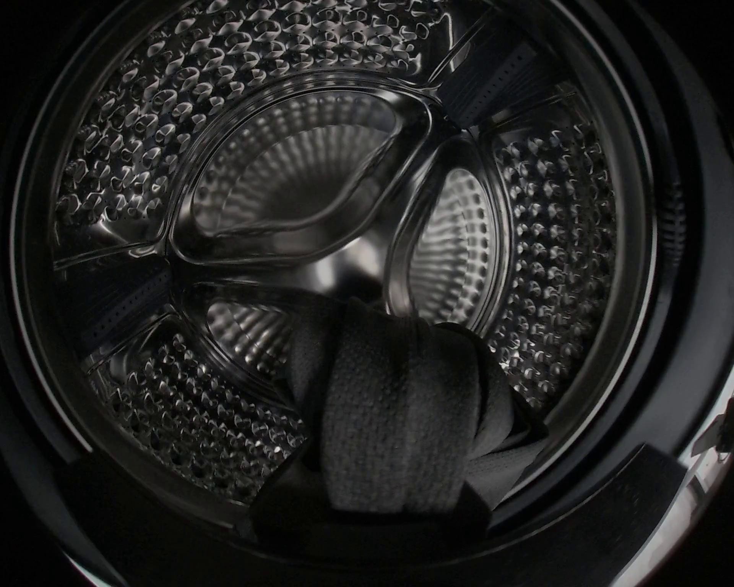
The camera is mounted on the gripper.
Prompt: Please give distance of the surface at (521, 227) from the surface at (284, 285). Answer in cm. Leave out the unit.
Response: 33.3

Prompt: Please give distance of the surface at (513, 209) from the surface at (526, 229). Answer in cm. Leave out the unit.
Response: 3.5

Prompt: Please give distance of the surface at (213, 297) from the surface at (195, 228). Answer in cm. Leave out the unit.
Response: 9.3

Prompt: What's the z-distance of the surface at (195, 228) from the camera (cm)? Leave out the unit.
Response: 19.7

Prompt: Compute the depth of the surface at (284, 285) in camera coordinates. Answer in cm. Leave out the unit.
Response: 21.6

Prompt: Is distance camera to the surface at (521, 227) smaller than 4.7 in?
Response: No.

